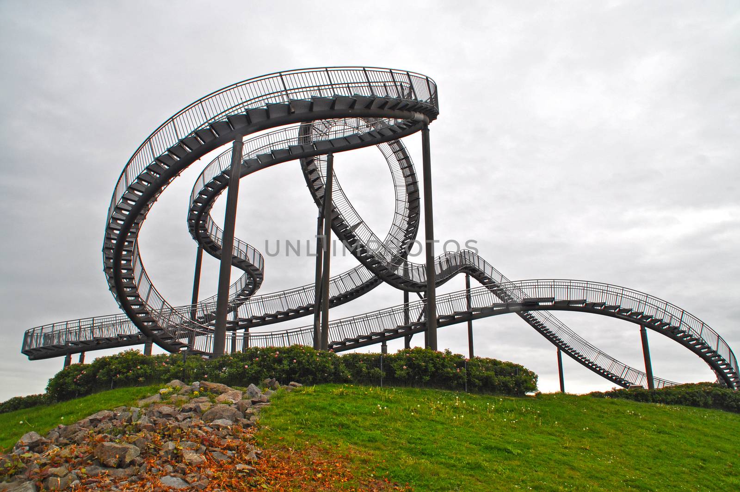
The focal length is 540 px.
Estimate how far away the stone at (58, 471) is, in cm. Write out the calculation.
Endpoints: (47, 474), (68, 470)
Real size ≈ 34.7 cm
Size in pixels = √((68 − 47)² + (474 − 470)²) = 21 px
Depth = focal length × real size ÷ size in pixels = 540 × 34.7 ÷ 21 = 892.3 cm
